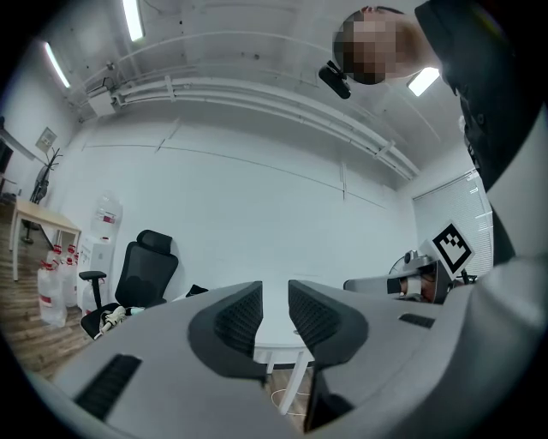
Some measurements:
I need the depth offset of the point at (345, 224) relative to the point at (187, 213), please. Answer in metres. No need to be exact. Return JSON.
Answer: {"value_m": 0.3}
For this image, is the point at (228, 153) less than 1.7 m away from the camera? Return JSON.
Answer: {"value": true}
Tell me the distance from the viewpoint to the point at (344, 207). Answer in metres. No need to be exact. Return JSON.
Answer: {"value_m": 1.5}
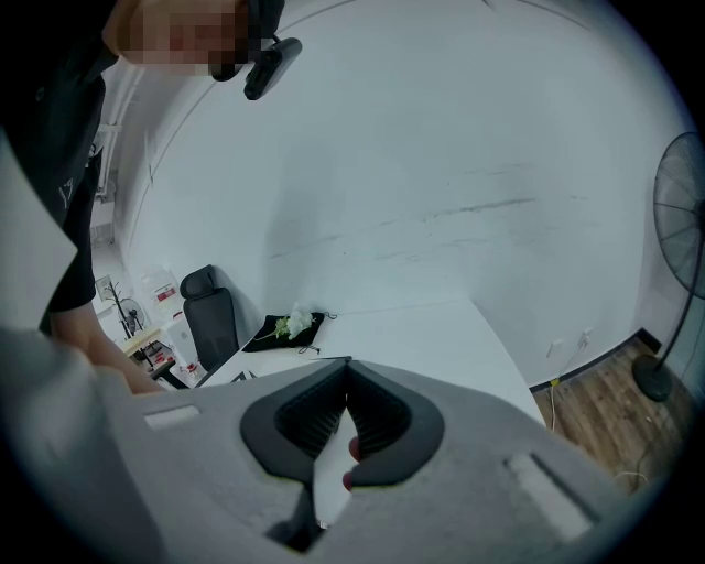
For this image, is the point at (310, 207) less than 0.38 m away from the camera? Return JSON.
Answer: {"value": false}
Tell me the distance from the viewpoint to the point at (372, 205). Answer in metres. No need to be exact. Return JSON.
Answer: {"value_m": 0.5}
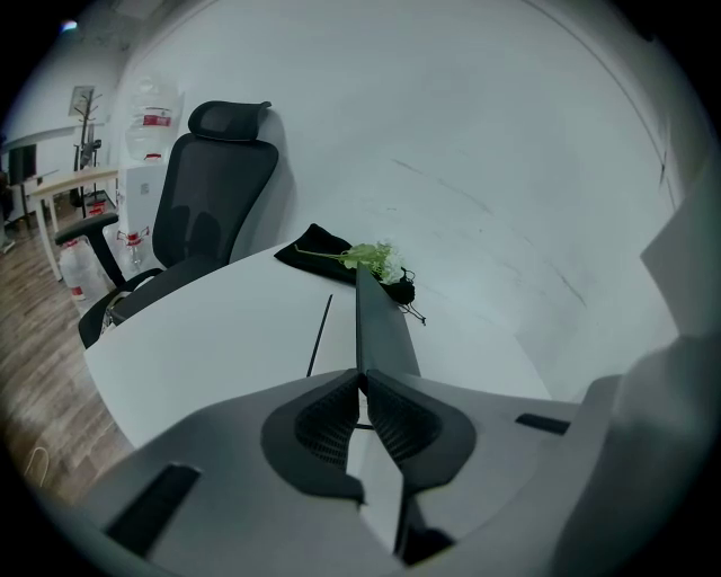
For this image, is the point at (517, 281) less than 0.2 m away from the camera? Return JSON.
Answer: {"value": false}
Tell me the distance from the viewpoint to the point at (463, 293). Answer in metres. No need to be exact. Return JSON.
Answer: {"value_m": 0.5}
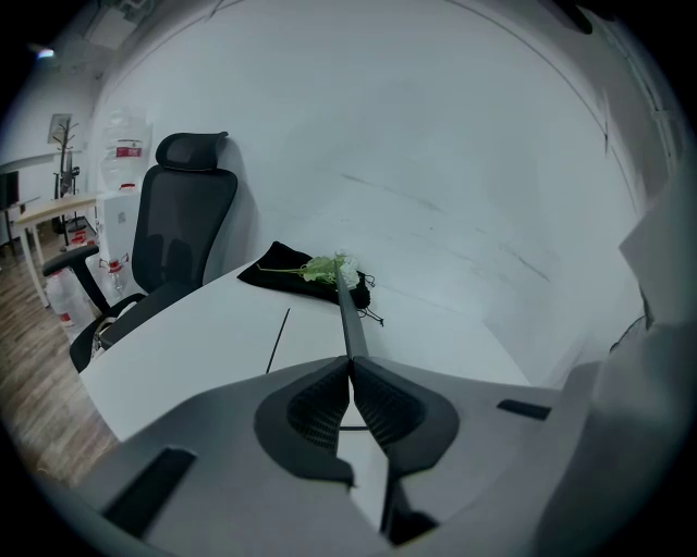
For this image, is the point at (270, 293) less than 0.8 m away from the camera? Return JSON.
Answer: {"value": true}
Tell me the distance from the viewpoint to the point at (389, 223). Answer in metres. No need to be exact. Return JSON.
Answer: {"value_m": 0.5}
